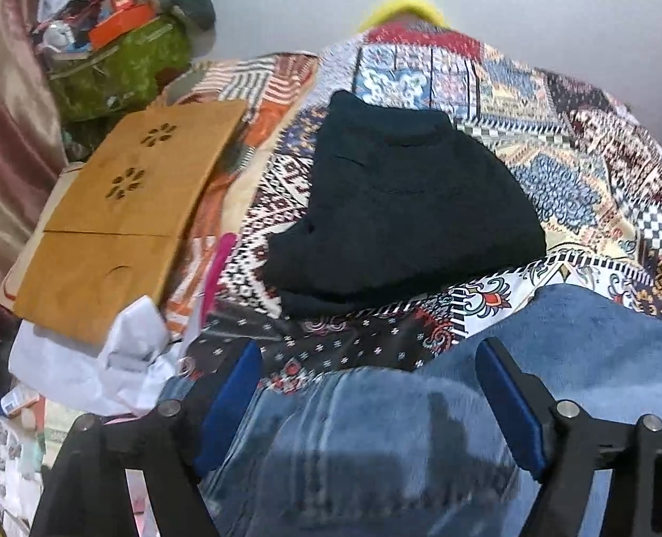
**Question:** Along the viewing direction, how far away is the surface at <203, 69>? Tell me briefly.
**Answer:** Maybe 0.742 m.

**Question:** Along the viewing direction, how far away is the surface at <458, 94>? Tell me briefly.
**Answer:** Maybe 0.467 m.

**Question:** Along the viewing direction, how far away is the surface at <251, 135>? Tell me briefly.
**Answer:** Maybe 0.634 m.

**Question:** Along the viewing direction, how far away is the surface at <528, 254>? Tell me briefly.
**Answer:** Maybe 0.245 m.

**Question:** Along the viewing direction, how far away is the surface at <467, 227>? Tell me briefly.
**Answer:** Maybe 0.273 m.

